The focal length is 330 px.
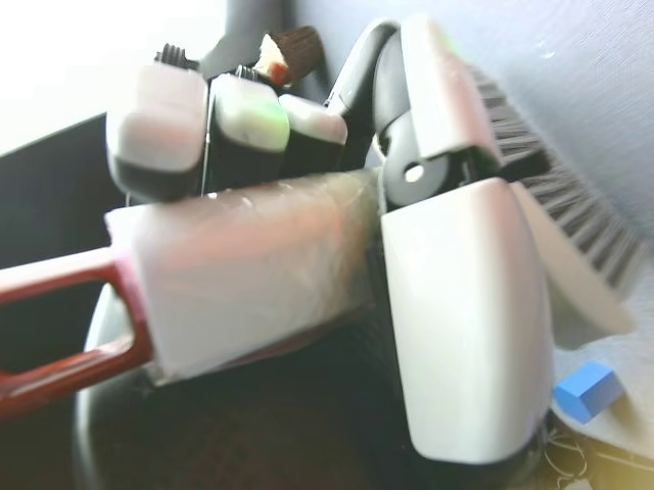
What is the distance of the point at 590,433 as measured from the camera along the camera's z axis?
28.0 centimetres

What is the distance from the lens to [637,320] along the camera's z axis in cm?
19.4

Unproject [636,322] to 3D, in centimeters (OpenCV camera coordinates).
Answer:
(19.2, 4.3, 19.5)

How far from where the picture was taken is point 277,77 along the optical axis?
1.329ft

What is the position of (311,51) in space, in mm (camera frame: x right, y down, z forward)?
(-24, -247, 387)

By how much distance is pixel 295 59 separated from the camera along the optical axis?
387 mm

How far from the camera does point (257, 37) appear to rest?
1.467 ft

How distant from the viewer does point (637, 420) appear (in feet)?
0.745

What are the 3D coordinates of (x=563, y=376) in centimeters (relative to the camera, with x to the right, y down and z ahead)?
(20.4, 10.7, 27.5)

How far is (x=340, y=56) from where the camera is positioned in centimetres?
35.9

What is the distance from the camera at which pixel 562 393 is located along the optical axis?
0.228 meters

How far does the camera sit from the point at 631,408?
228 mm
